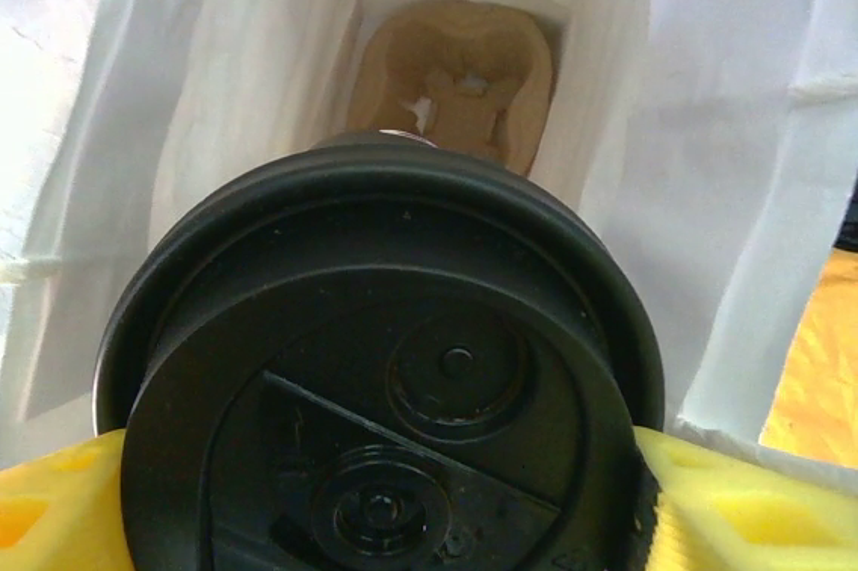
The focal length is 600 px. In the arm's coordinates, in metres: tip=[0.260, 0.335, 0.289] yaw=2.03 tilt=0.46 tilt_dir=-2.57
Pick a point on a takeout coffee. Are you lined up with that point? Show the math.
Takeout coffee: at (382, 375)
Where the gripper would land: (377, 464)
Offset right in the picture ≈ 0.002 m
Offset up in the picture ≈ 0.017 m
Picture right, in the arm's axes = (cos(yaw), sin(yaw)) = (cos(2.03), sin(2.03)) = (-0.443, 0.896)
Picture up, in the arm's axes = (-sin(yaw), cos(yaw)) = (-0.896, -0.443)
Move = offset right × picture right + offset up × picture up = 0.002 × (-0.443, 0.896) + 0.017 × (-0.896, -0.443) = (-0.016, -0.006) m
New position = tip + move = (0.260, 0.335) + (-0.016, -0.006) = (0.244, 0.329) m
Distance to move = √((-0.016)² + (-0.006)²) = 0.017 m
Lined up (within 0.02 m)? 0.017 < 0.02, so yes
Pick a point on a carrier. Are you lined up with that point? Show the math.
Carrier: at (452, 88)
Where the gripper would land: (377, 464)
Offset right in the picture ≈ 0.033 m
Offset up in the picture ≈ 0.124 m
Picture right, in the arm's axes = (cos(yaw), sin(yaw)) = (cos(2.03), sin(2.03)) = (-0.443, 0.896)
Picture up, in the arm's axes = (-sin(yaw), cos(yaw)) = (-0.896, -0.443)
Move = offset right × picture right + offset up × picture up = 0.033 × (-0.443, 0.896) + 0.124 × (-0.896, -0.443) = (-0.126, -0.025) m
New position = tip + move = (0.260, 0.335) + (-0.126, -0.025) = (0.134, 0.310) m
Distance to move = √((-0.126)² + (-0.025)²) = 0.128 m
Lined up (within 0.02 m)? 0.128 ≥ 0.02, so no
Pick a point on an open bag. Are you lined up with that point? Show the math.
Open bag: at (239, 73)
Where the gripper would land: (377, 464)
Offset right in the picture ≈ -0.099 m
Offset up in the picture ≈ 0.139 m
Picture right, in the arm's axes = (cos(yaw), sin(yaw)) = (cos(2.03), sin(2.03)) = (-0.443, 0.896)
Picture up, in the arm's axes = (-sin(yaw), cos(yaw)) = (-0.896, -0.443)
Move = offset right × picture right + offset up × picture up = -0.099 × (-0.443, 0.896) + 0.139 × (-0.896, -0.443) = (-0.081, -0.150) m
New position = tip + move = (0.260, 0.335) + (-0.081, -0.150) = (0.179, 0.185) m
Distance to move = √((-0.081)² + (-0.150)²) = 0.170 m
Lined up (within 0.02 m)? 0.170 ≥ 0.02, so no
